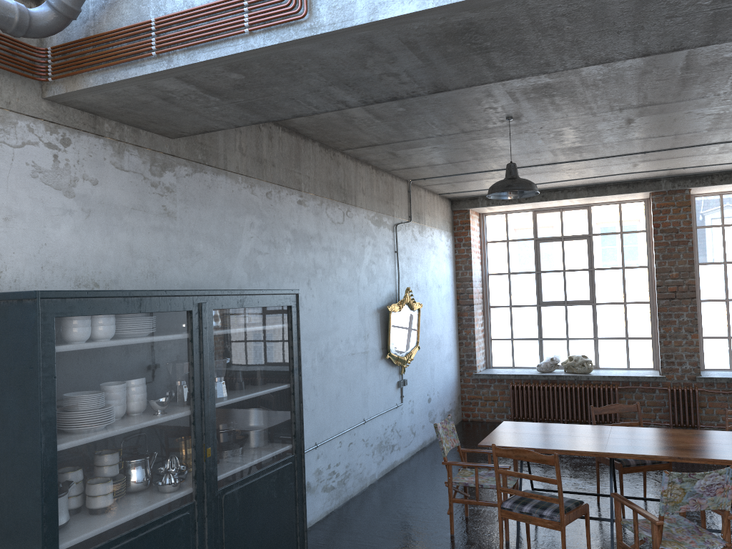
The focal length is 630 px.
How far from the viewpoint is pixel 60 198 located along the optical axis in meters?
3.74

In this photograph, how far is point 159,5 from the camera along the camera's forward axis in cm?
331

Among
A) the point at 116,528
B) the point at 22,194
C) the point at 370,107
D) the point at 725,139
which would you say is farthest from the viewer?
the point at 725,139

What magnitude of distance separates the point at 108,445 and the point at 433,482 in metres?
4.98

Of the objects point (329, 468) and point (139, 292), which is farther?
point (329, 468)

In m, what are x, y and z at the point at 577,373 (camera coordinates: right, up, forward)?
(3.49, -1.64, 10.47)

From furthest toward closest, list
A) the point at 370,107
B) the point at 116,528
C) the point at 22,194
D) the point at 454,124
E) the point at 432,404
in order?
the point at 432,404 > the point at 454,124 > the point at 370,107 > the point at 22,194 > the point at 116,528

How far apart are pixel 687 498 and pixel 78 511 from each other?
3.70m

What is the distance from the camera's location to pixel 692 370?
9.68 meters

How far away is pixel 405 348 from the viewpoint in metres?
8.64

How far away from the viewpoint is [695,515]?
6108 mm

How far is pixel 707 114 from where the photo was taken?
6.28 metres

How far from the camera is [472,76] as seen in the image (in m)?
3.56

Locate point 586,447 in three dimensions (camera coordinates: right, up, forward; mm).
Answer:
(1833, -1441, 5269)

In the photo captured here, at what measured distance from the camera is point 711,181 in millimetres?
9537

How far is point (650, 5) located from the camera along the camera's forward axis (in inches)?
108

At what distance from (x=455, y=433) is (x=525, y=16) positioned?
4468 millimetres

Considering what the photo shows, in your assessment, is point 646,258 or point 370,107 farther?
point 646,258

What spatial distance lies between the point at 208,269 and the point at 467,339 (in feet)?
22.9

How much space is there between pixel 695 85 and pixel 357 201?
3706mm

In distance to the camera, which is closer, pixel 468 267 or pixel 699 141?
pixel 699 141

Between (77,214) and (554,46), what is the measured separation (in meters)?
2.88

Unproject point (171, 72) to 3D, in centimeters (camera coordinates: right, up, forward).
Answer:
(-102, 106, 332)
